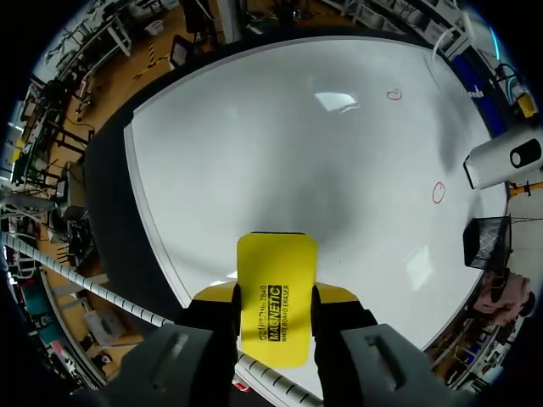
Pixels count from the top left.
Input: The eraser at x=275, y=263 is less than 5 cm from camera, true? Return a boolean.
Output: False
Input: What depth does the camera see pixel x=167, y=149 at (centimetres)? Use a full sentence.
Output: Measured from the camera, pixel x=167, y=149 is 17.5 cm away.
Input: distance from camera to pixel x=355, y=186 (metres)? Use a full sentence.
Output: Pixel x=355, y=186 is at a depth of 0.175 m.
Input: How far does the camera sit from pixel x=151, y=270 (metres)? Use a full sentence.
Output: In camera coordinates, pixel x=151, y=270 has a depth of 0.163 m.
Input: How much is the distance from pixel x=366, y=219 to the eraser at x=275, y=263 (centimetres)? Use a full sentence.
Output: The estimated distance from the eraser at x=275, y=263 to pixel x=366, y=219 is 12.4 cm.
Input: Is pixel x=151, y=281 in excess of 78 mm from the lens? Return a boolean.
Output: True
